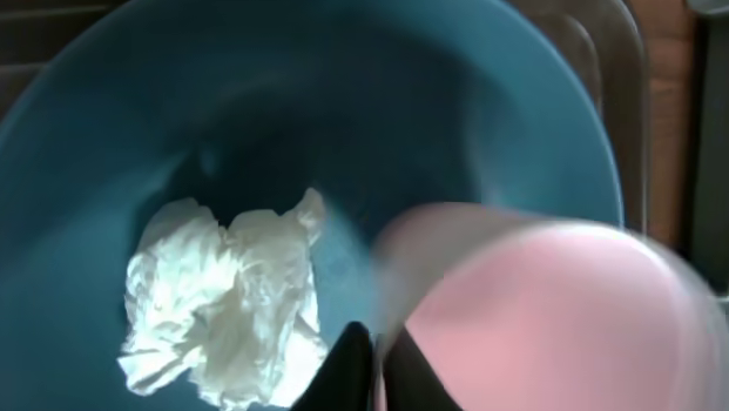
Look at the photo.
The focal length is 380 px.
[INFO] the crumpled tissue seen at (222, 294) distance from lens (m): 0.121
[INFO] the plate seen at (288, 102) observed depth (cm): 13.9
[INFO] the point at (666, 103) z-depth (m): 0.204
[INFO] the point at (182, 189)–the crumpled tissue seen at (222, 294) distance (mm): 41
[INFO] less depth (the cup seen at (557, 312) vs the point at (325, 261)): cup seen at (557, 312)
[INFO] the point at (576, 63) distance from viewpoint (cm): 18.0
